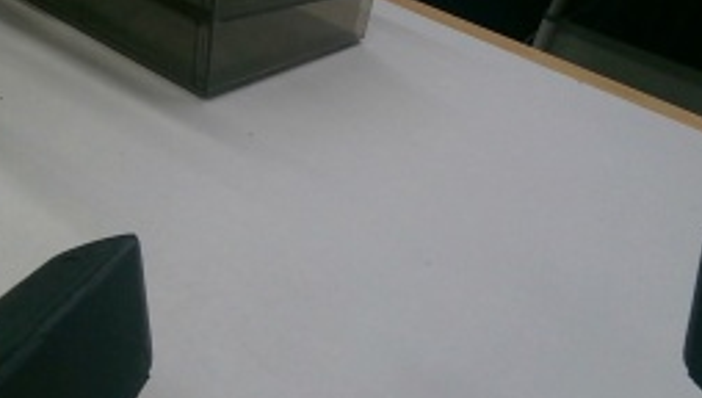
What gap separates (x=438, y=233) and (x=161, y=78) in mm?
144

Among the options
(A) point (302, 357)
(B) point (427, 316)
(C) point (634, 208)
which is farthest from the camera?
(C) point (634, 208)

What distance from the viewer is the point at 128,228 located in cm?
18.9

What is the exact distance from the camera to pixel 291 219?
0.210 meters

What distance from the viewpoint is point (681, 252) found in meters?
0.250

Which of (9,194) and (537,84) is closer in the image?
(9,194)

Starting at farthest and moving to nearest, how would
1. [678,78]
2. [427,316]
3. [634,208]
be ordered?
[678,78] > [634,208] > [427,316]

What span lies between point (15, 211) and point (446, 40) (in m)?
0.295

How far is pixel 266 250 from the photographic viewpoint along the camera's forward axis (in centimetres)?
19.4

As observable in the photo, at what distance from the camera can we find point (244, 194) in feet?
0.711

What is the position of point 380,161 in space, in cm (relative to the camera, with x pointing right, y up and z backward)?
(1.3, 1.6, -25.5)

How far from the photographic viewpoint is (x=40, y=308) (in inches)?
2.75

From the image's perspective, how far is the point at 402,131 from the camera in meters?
0.283

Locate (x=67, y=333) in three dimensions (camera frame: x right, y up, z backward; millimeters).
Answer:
(-33, -16, -70)

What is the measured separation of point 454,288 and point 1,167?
0.507 feet

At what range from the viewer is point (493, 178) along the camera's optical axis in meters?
0.267

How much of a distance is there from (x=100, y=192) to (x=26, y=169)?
2.6cm

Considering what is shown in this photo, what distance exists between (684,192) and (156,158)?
251mm

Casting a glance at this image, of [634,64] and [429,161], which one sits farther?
[634,64]

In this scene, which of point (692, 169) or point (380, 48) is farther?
point (380, 48)

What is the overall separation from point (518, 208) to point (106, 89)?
0.588ft

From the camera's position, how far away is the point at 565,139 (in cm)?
31.7

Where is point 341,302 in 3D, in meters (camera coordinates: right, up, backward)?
(-0.003, -0.032, -0.182)
